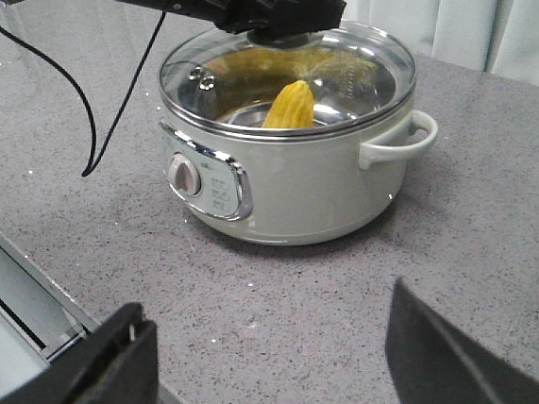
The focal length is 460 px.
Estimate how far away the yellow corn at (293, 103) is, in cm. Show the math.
Actual span ~ 4.3 cm
Endpoints: (272, 103), (313, 103)
Span in pixels = 313 - 272 = 41 px
Depth = focal length * actual span / span in pixels = 460 * 4.3 / 41 = 48.2 cm
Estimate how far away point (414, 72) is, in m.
0.406
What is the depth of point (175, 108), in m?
0.394
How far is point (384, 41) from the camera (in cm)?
45.3
